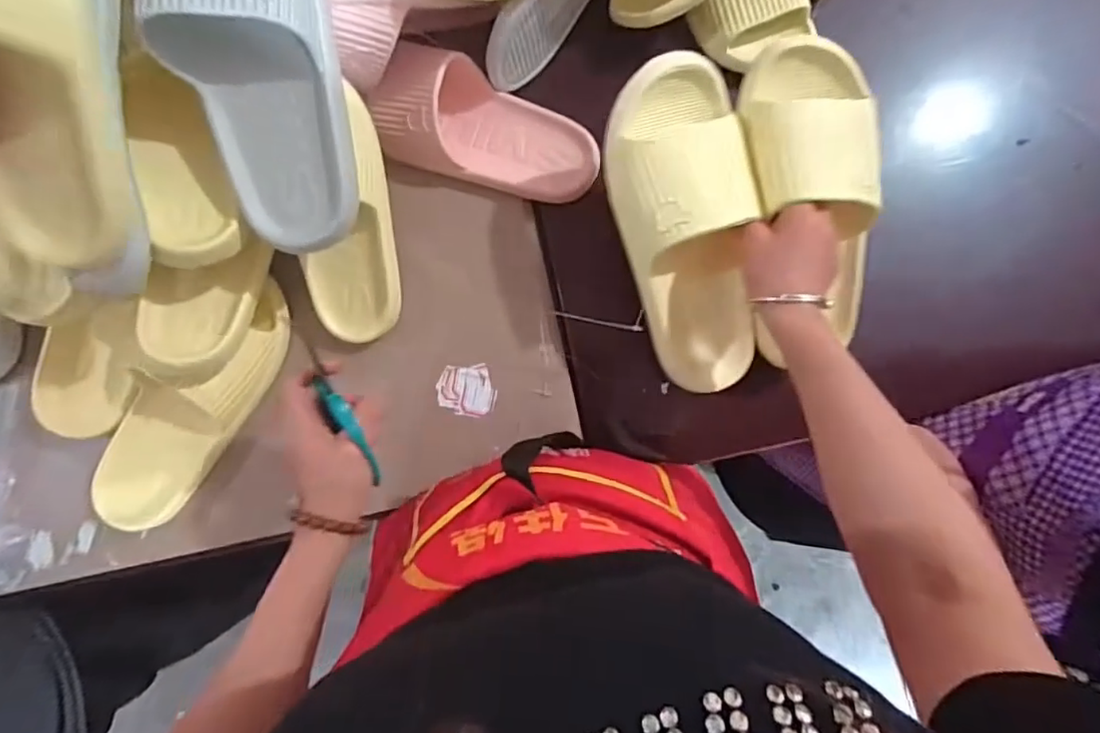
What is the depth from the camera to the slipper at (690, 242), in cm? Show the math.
Opposite edges: (649, 60), (731, 387)
Physical size parallel to the image plane ≈ 26.6 cm
Apparent size = √((731 - 649)² + (387 - 60)²) = 337 px
Focal length ≈ 580 px
Depth = focal length · physical size / apparent size = 580 · 26.6 / 337 = 45.8 cm
